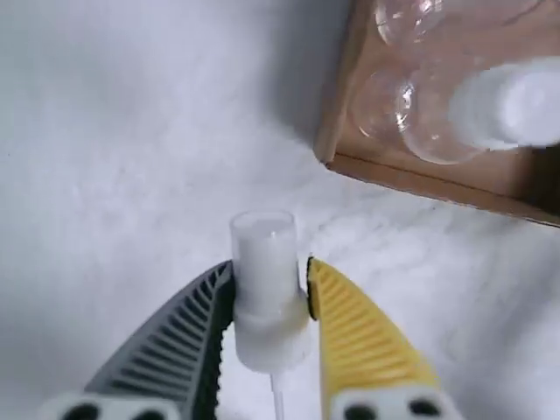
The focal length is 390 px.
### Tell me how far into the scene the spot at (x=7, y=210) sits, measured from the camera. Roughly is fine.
~0.23 meters

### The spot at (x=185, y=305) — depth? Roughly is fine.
~0.11 meters

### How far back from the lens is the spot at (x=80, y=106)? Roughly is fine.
~0.21 meters

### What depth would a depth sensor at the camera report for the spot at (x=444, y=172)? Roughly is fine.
~0.23 meters

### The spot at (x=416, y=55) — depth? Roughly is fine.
~0.20 meters

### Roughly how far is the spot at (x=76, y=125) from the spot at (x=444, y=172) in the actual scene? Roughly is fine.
~0.21 meters

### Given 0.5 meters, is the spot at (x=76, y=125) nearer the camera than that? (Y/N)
Y

